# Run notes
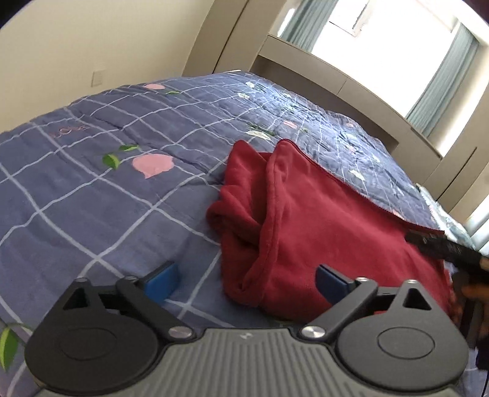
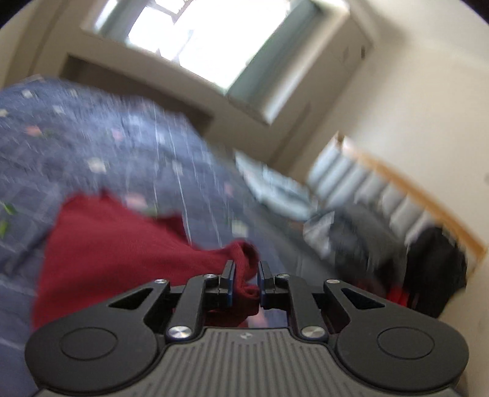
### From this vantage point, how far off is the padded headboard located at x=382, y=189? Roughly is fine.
135 centimeters

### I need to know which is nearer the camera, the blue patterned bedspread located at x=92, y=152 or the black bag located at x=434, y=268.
The blue patterned bedspread

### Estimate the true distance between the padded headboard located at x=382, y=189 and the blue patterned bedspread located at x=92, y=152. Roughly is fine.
157 centimeters

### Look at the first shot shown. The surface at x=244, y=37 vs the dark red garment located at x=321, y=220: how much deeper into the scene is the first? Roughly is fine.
117 centimeters

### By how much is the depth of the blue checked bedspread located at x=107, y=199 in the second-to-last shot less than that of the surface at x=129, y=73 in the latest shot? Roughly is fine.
109 centimeters

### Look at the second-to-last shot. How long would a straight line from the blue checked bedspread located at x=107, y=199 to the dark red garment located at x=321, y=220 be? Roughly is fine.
22 centimeters

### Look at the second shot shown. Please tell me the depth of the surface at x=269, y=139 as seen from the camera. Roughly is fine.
209 centimeters

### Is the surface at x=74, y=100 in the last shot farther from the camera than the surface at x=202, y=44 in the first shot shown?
Nope

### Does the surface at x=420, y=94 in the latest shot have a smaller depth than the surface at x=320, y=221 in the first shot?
Nope

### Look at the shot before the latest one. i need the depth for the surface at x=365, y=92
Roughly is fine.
143 centimeters

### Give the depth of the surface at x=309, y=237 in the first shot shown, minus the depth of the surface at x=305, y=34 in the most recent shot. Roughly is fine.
-170 centimeters

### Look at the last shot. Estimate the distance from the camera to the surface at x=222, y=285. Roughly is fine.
11 centimeters

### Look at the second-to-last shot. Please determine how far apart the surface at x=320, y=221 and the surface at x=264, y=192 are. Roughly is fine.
7 centimeters

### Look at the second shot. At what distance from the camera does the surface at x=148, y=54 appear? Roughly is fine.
124 centimeters

